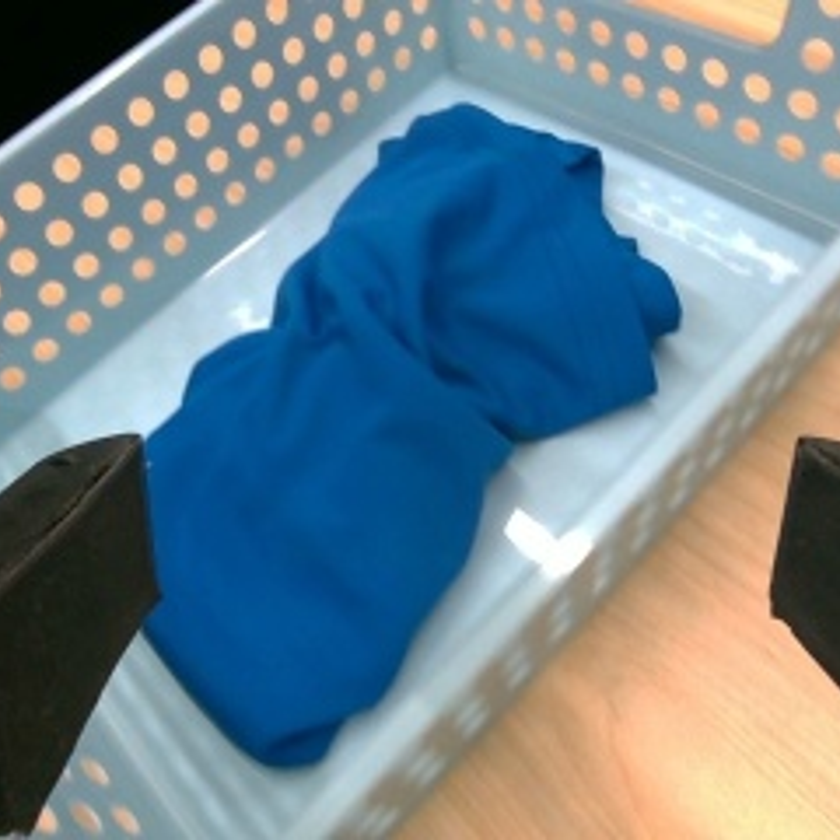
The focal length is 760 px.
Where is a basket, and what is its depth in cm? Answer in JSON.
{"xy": [1, 334], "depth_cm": 25.3}
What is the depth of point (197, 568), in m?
0.218
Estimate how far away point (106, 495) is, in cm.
8.2
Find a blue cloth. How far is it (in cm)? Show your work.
Pixel: (470, 306)
Endpoints: (169, 661), (601, 173)
Size in pixels = √((601 − 169)² + (661 − 173)²) = 652 px
Actual size ≈ 21.0 cm
Depth = focal length × actual size / size in pixels = 760 × 21.0 / 652 = 24.5 cm
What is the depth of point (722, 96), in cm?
24.5
